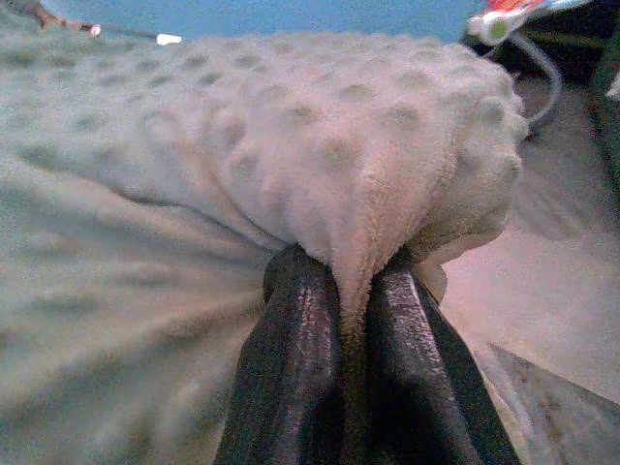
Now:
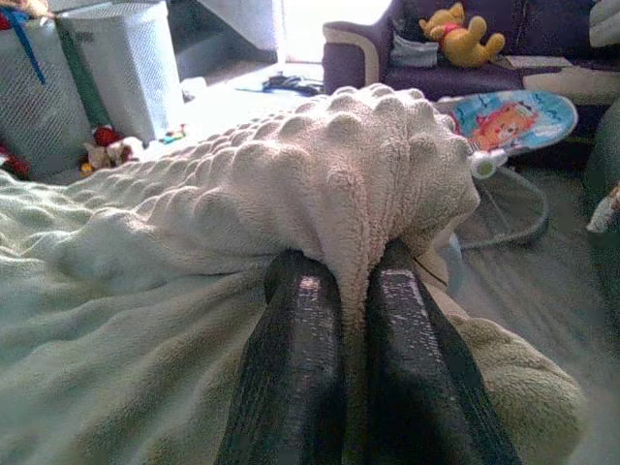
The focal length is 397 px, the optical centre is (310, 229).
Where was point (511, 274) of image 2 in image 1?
hidden
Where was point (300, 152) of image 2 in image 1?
moved
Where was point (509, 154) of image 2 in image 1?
[527, 15]
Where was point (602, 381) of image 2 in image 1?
[604, 260]
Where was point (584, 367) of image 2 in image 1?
[586, 247]
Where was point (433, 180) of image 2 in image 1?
moved
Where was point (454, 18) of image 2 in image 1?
out of view
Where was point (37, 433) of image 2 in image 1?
out of view
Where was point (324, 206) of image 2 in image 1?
moved
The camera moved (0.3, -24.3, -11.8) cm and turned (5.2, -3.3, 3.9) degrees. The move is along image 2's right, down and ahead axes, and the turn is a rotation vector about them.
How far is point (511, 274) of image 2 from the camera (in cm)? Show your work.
Same point in image 1: hidden, so can't triangulate
Depth by eye ≈ 110.5 cm
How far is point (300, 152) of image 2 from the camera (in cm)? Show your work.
Same point in image 1: it moved, so can't triangulate
Depth by eye ≈ 9.2 cm
